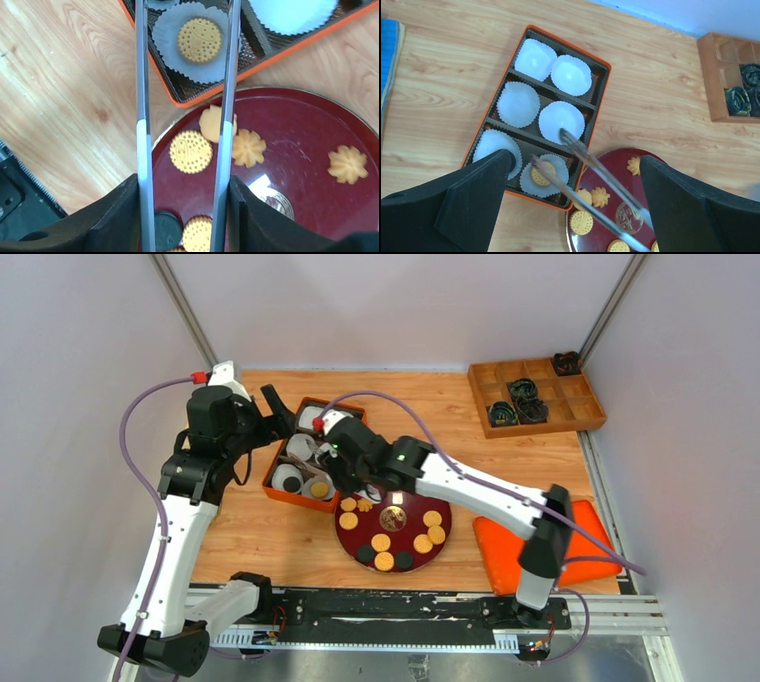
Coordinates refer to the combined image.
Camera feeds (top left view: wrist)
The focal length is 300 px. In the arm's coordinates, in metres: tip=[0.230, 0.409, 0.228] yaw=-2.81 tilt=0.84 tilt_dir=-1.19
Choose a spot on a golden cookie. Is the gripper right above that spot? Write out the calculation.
Golden cookie: pixel (199, 39)
Where the gripper would land: (200, 154)
Offset right in the image ≈ -0.002 m
Offset up in the image ≈ 0.124 m
Image right, in the arm's axes = (cos(yaw), sin(yaw)) = (cos(-2.81), sin(-2.81)) = (-0.946, -0.326)
Image up, in the arm's axes = (-sin(yaw), cos(yaw)) = (0.326, -0.946)
Move = offset right × image right + offset up × image up = -0.002 × (-0.946, -0.326) + 0.124 × (0.326, -0.946) = (0.042, -0.117) m
New position = tip + move = (0.230, 0.409) + (0.042, -0.117) = (0.272, 0.292) m
Distance to move = √(0.042² + (-0.117)²) = 0.124 m
Lined up (within 0.02 m)? 0.124 ≥ 0.02, so no
